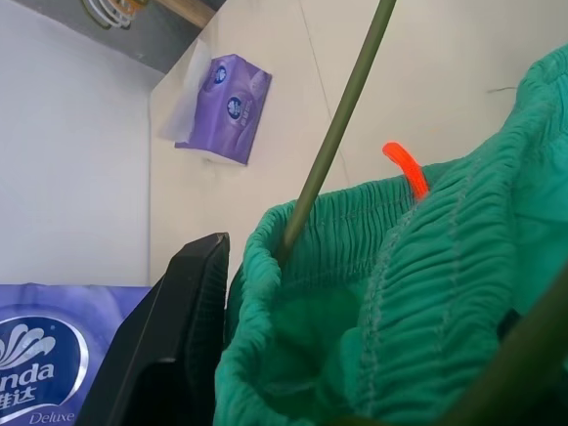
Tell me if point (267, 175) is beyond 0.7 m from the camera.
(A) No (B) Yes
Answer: A
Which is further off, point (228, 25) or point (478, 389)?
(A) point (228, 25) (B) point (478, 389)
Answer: A
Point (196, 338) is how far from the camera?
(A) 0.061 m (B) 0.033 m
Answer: A
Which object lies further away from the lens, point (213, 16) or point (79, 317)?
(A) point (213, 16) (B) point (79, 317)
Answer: A
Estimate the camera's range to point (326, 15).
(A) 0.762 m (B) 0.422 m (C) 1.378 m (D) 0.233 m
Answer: B
